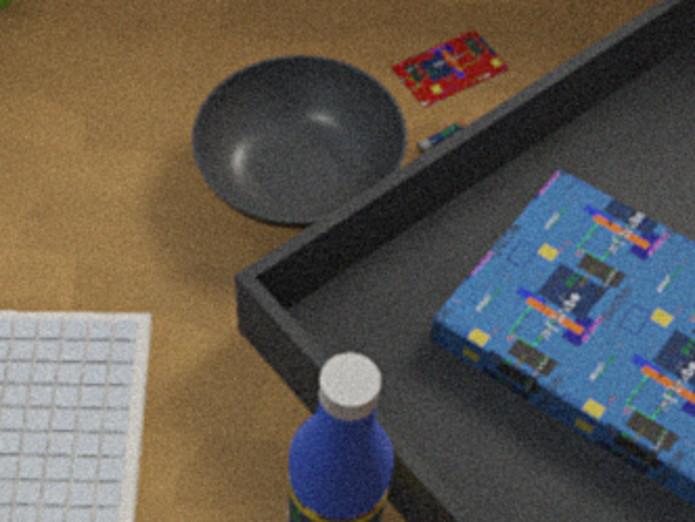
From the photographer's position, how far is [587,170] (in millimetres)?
947

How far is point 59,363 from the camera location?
810mm

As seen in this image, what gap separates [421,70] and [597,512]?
16.36 inches

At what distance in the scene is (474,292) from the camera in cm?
84.0

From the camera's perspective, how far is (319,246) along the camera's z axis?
82.3cm

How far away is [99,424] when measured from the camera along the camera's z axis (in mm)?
780

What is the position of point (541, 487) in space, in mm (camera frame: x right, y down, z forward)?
(133, 156, 789)

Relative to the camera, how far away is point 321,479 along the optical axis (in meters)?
0.621

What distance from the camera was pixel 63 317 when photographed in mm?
832

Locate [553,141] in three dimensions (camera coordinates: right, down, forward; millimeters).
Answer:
(165, -95, 962)

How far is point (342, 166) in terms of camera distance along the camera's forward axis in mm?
937

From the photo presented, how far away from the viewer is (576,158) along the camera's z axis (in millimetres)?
953

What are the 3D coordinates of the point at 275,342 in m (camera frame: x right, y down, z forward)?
(-0.051, 0.057, 0.795)
